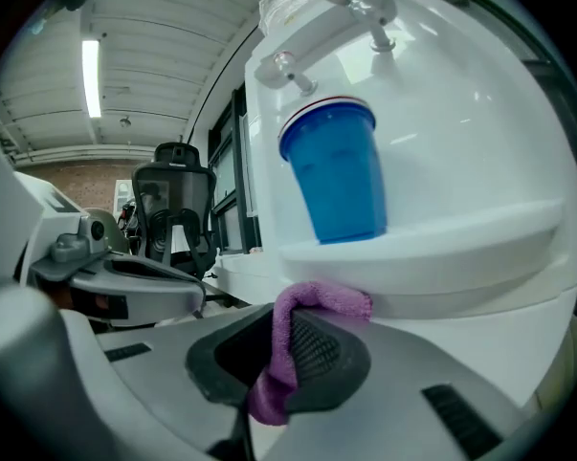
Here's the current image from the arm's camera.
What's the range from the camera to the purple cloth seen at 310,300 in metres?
0.09
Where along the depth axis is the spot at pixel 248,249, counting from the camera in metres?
1.31
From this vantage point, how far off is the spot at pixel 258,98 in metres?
0.17
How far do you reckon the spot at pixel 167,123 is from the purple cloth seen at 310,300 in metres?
3.36
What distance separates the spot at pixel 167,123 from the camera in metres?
1.76
